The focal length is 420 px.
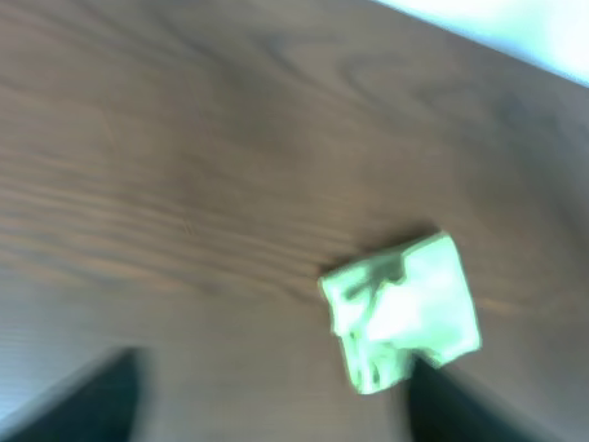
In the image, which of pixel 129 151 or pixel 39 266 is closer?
pixel 39 266

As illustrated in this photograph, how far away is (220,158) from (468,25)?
0.392 meters

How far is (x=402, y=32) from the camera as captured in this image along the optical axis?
503 mm

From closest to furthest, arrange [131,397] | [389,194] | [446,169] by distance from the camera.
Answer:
[131,397] < [389,194] < [446,169]

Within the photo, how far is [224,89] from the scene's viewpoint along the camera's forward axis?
15.30 inches

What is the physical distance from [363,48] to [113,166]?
303mm

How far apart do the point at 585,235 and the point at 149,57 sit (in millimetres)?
601

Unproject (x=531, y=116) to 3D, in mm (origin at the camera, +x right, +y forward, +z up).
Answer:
(321, 587, 141)

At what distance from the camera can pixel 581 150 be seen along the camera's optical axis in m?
0.626

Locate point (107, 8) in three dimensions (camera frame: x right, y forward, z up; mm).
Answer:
(-162, 351, 184)

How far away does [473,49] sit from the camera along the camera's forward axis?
1.822 feet

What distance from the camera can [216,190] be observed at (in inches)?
14.56

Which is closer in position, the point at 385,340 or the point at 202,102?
the point at 202,102

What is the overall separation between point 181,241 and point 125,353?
0.098 metres

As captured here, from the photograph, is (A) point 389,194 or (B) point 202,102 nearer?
(B) point 202,102

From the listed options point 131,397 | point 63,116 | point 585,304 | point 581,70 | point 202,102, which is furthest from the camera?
point 581,70

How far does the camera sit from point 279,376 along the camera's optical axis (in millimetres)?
368

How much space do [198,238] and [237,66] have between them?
0.170 m

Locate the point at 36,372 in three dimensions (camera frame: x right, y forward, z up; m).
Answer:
(-0.185, 0.287, -0.109)

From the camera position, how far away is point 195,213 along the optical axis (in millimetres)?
358

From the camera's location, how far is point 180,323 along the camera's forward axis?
1.107ft

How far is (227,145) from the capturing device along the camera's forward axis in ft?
1.250

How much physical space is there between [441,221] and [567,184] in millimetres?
246
